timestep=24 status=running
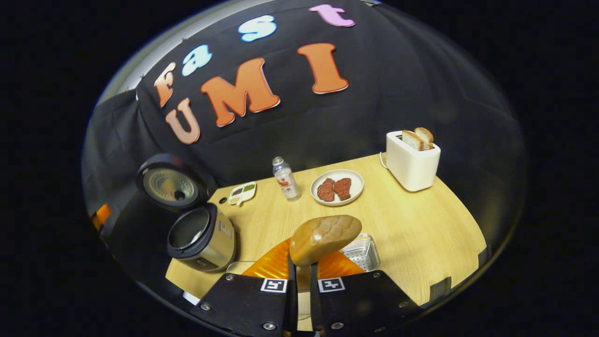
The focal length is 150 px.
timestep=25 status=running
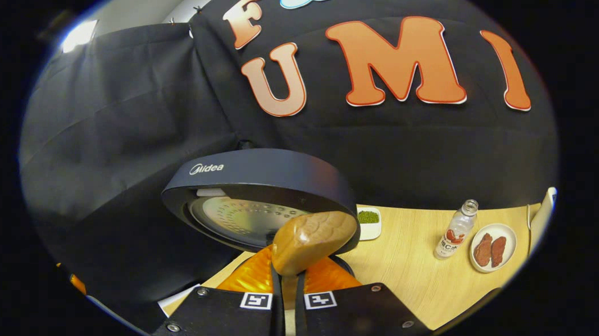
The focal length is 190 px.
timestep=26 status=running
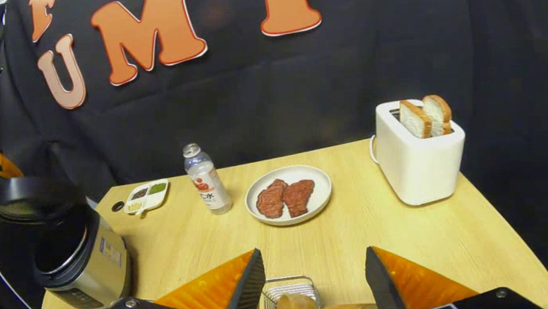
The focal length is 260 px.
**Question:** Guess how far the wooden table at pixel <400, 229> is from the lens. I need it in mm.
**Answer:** 391

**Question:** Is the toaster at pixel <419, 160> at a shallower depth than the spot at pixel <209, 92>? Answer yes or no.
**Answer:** yes

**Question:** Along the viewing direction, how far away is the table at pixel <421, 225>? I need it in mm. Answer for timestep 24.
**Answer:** 283

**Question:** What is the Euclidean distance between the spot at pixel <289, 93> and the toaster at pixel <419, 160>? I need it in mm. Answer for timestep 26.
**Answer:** 436

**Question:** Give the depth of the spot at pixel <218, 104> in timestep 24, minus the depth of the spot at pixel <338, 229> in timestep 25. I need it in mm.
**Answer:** 522

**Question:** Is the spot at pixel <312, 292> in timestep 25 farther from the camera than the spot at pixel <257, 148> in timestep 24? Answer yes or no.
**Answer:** no

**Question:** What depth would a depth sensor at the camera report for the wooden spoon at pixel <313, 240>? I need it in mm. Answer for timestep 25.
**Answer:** 82

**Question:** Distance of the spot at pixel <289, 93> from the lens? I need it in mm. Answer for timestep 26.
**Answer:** 696

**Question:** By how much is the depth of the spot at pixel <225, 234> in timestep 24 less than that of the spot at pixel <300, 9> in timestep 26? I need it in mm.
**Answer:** 188

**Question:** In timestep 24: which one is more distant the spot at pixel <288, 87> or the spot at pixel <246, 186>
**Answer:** spot at pixel <246, 186>

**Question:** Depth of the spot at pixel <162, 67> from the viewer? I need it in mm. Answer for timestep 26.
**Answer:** 670

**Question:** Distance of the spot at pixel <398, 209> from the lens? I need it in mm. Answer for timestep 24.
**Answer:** 368

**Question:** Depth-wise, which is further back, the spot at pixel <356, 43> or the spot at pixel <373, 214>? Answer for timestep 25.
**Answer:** spot at pixel <373, 214>

